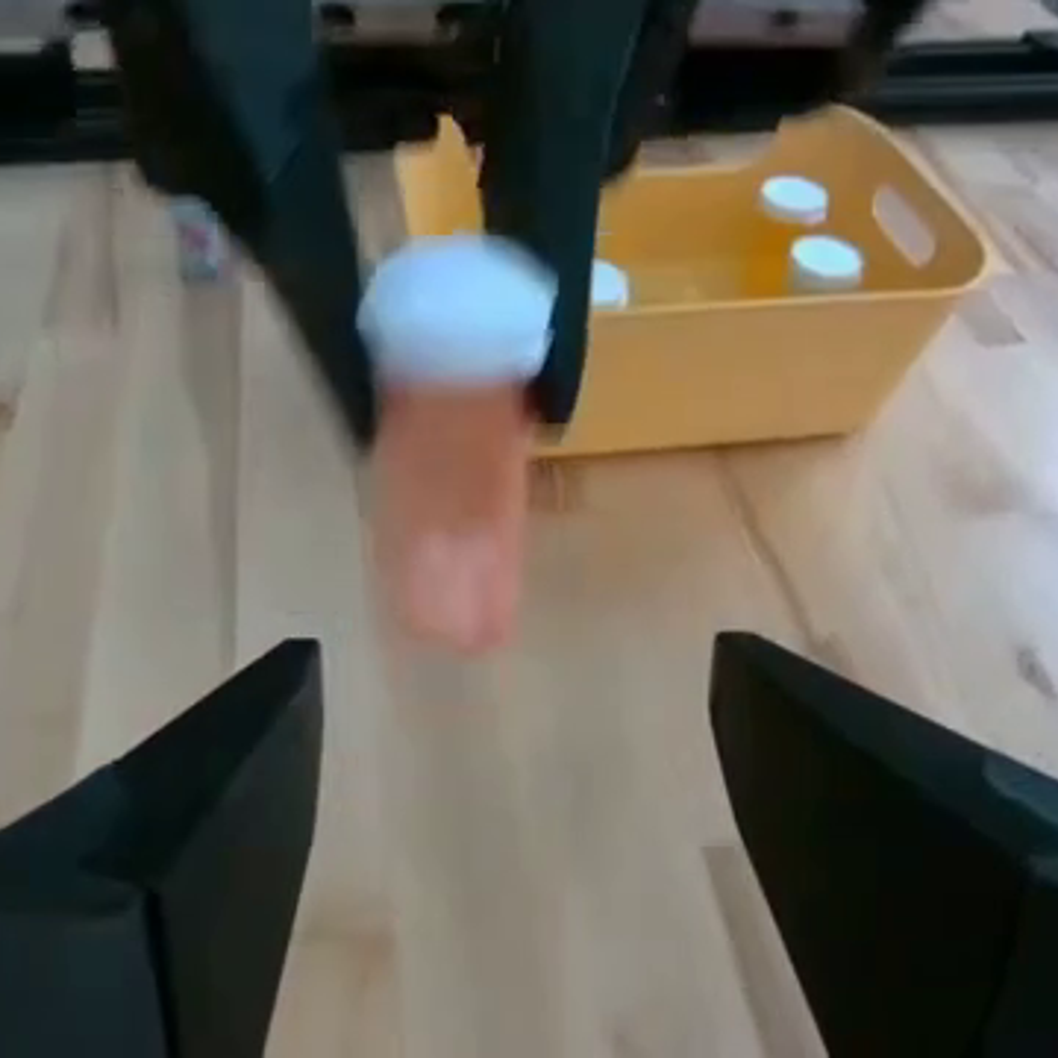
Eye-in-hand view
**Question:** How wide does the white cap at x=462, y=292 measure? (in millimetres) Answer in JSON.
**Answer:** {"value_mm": 25}

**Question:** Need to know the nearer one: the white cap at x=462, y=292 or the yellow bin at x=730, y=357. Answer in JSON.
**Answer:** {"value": "white cap"}

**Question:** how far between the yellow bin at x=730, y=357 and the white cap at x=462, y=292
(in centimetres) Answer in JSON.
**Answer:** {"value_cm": 22.4}

